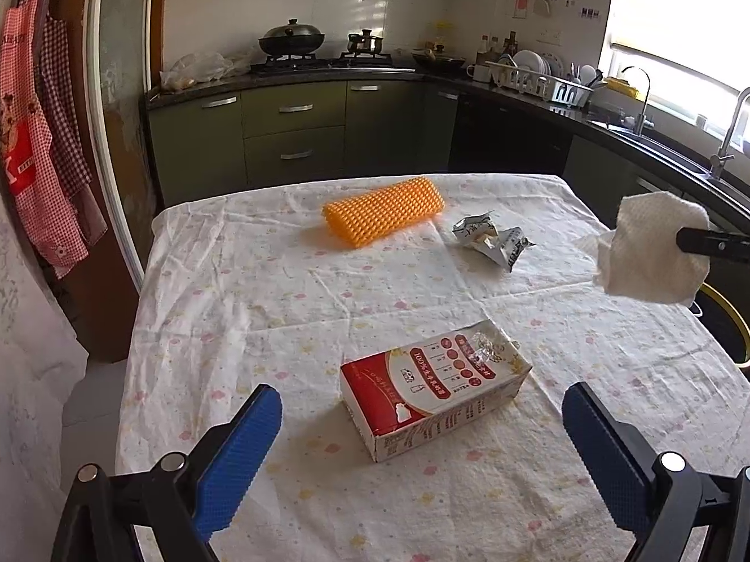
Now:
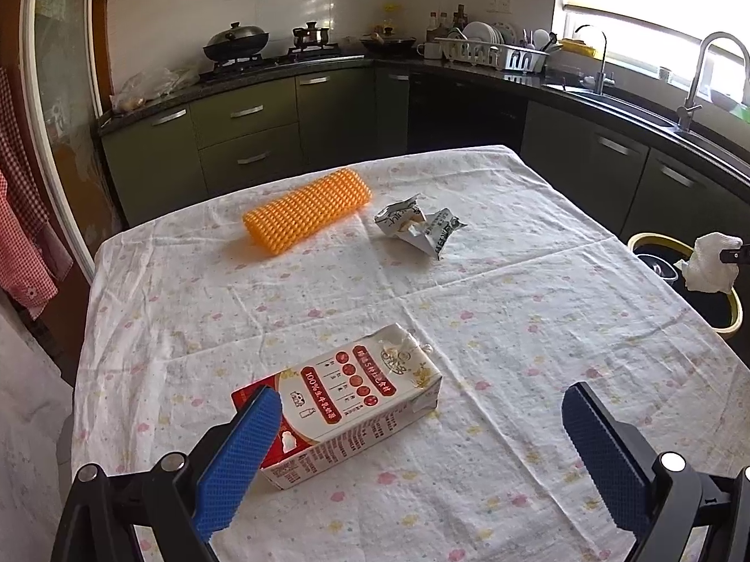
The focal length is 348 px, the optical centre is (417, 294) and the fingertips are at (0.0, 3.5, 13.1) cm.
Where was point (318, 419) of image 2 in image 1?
[428, 395]
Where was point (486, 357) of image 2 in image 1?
[553, 360]
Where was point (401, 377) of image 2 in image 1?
[498, 365]
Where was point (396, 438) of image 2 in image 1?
[482, 421]
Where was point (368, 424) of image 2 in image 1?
[465, 404]
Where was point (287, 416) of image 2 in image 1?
[399, 390]
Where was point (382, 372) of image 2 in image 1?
[481, 359]
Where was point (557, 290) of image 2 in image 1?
[608, 311]
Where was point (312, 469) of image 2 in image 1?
[409, 444]
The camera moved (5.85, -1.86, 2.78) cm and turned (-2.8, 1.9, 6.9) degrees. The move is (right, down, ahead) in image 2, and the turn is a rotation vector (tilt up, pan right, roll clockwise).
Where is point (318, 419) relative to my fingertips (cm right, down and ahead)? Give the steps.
In image 1: (428, 395)
Lens distortion: too large to triangulate
Estimated depth ≈ 16.9 cm
Right of the camera ≈ -5.2 cm
Down from the camera ≈ 6.6 cm
From the fingertips = (right, down, depth) − fingertips = (-5.2, 6.6, 16.9) − (0.0, 3.5, 13.1) = (-5.2, 3.1, 3.8) cm
If I closed now, would that point be between the fingertips? no
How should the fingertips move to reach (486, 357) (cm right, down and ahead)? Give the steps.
In image 1: (553, 360)
Lens distortion: too large to triangulate
Estimated depth ≈ 24.7 cm
Right of the camera ≈ 5.0 cm
Down from the camera ≈ 4.6 cm
From the fingertips = (right, down, depth) − fingertips = (5.0, 4.6, 24.7) − (0.0, 3.5, 13.1) = (5.0, 1.1, 11.6) cm
If I closed now, would that point be between the fingertips? no
